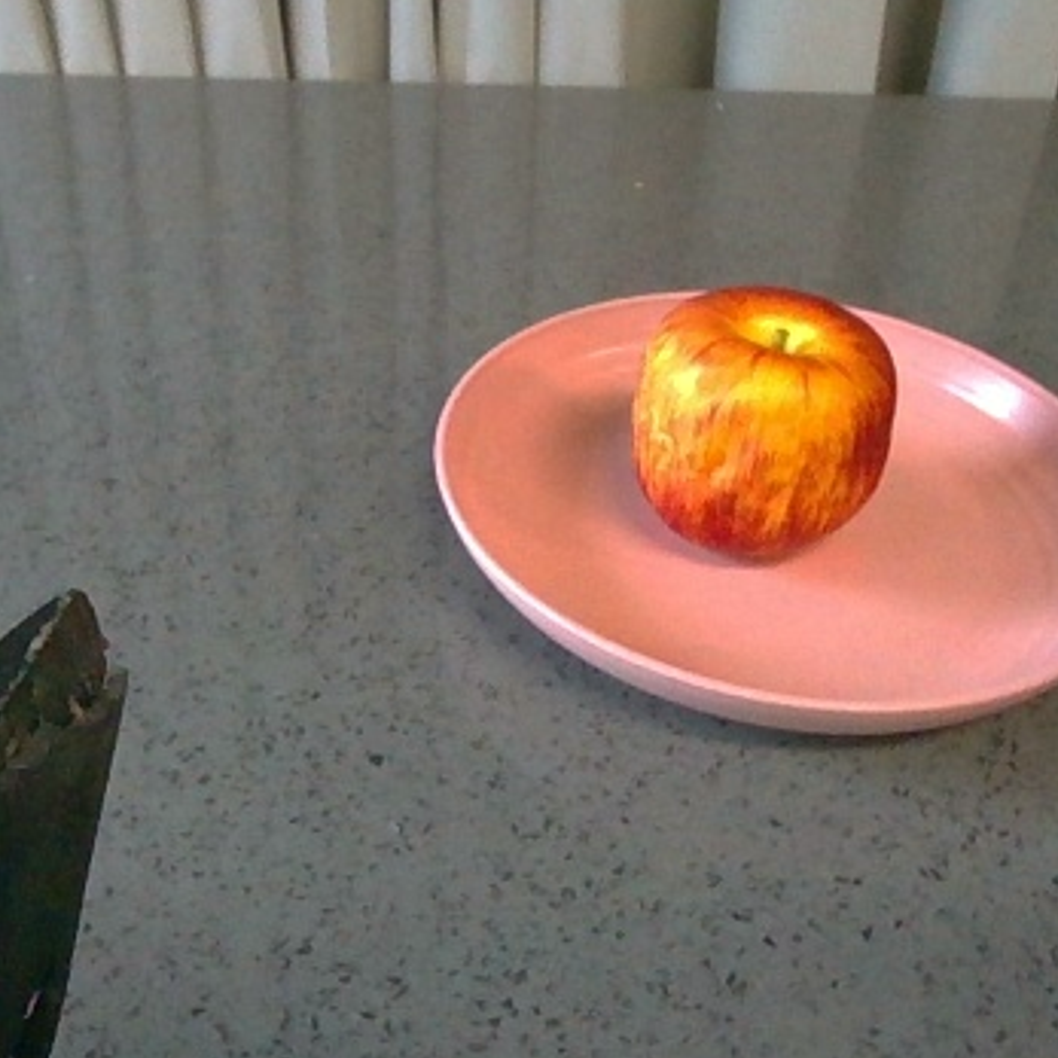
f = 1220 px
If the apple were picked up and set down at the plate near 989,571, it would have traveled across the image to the right.
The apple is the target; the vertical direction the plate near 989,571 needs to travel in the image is up.
